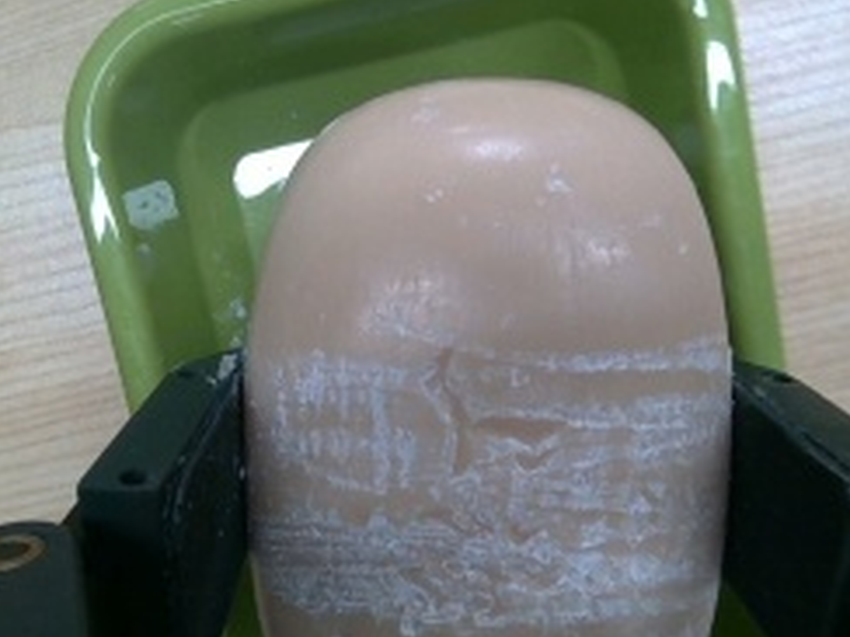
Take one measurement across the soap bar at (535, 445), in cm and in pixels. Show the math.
Actual span ≈ 5.4 cm
Edges: (249, 445), (726, 445)
Span in pixels = 726 - 249 = 477 px
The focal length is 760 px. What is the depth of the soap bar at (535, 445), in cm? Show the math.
Distance = focal length × actual span / span in pixels = 760 × 5.4 / 477 = 8.6 cm
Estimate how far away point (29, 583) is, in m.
0.066
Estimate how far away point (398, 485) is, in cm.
8.1
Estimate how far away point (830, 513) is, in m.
0.073
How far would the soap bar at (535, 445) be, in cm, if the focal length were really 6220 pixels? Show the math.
Distance = focal length × actual span / span in pixels = 6220 × 5.4 / 477 = 70.4 cm
